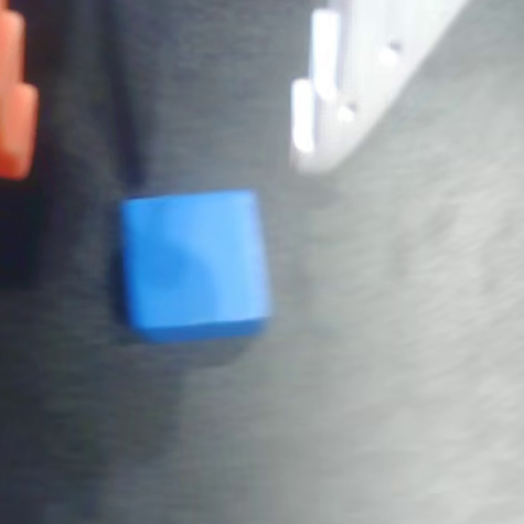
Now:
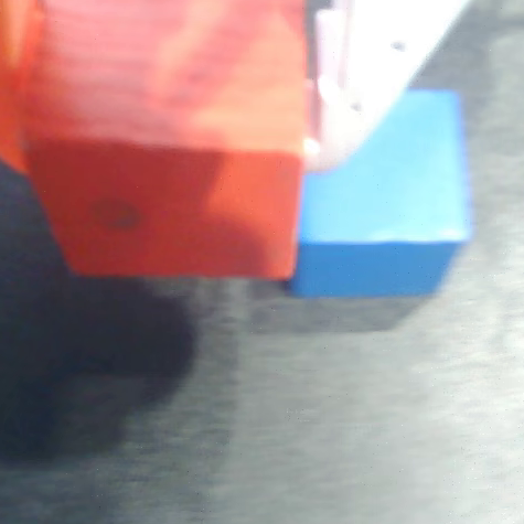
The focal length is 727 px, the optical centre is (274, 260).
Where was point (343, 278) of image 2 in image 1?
[183, 337]
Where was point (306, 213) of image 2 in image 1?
[142, 304]
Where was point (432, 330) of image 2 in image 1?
[260, 363]
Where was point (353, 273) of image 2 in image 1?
[189, 334]
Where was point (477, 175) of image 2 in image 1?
[298, 226]
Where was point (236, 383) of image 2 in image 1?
[111, 417]
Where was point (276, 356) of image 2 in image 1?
[140, 393]
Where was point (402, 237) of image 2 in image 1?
[215, 318]
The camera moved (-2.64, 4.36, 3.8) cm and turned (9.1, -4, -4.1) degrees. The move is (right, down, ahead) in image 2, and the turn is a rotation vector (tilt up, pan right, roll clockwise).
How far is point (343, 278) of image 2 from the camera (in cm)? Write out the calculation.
Same point in image 1: (183, 337)
Lens distortion: small
Without the rotation = (183, 337) rotated by (-9.1, 4, 4.1) degrees = (223, 451)
Shift in y = 451 - 278 = 173 px
Pixels from centre = 451 - 260 = 191 px
Depth = (focal length × move down - pixels from centre × move ahead) / shift = (727 × 4.36 - 191 × 3.8) / 173 = (3169.72 - 725.8) / 173 = 2443.92 / 173 = 14.1 cm
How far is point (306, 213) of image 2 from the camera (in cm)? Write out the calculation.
Same point in image 1: (142, 304)
Lens distortion: small
Without the rotation = (142, 304) rotated by (-9.1, 4, 4.1) degrees = (185, 413)
Shift in y = 413 - 213 = 200 px
Pixels from centre = 413 - 260 = 153 px
Depth = (focal length × move down - pixels from centre × move ahead) / shift = (727 × 4.36 - 153 × 3.8) / 200 = (3169.72 - 581.4) / 200 = 2588.32 / 200 = 12.9 cm
